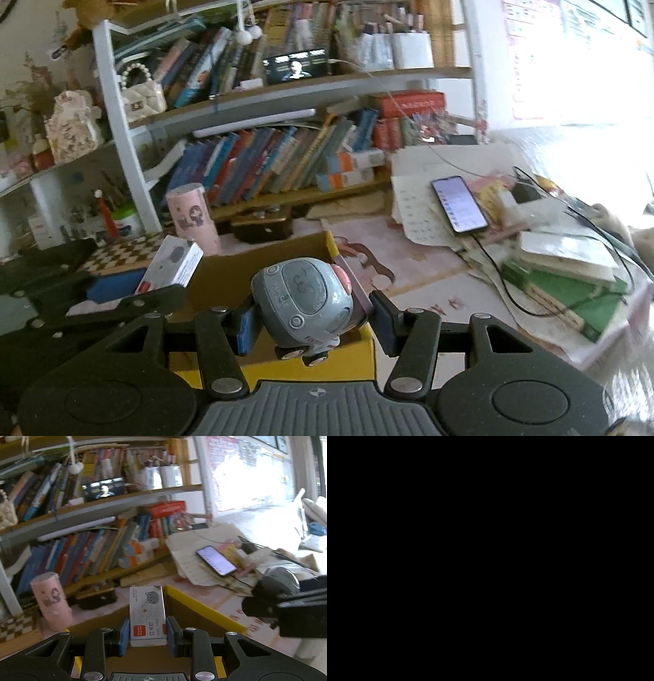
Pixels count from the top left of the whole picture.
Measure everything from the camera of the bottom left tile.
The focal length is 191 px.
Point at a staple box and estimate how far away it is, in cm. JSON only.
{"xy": [148, 615], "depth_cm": 15.0}
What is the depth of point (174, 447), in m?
0.75
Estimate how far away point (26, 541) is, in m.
0.69
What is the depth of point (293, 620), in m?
0.08
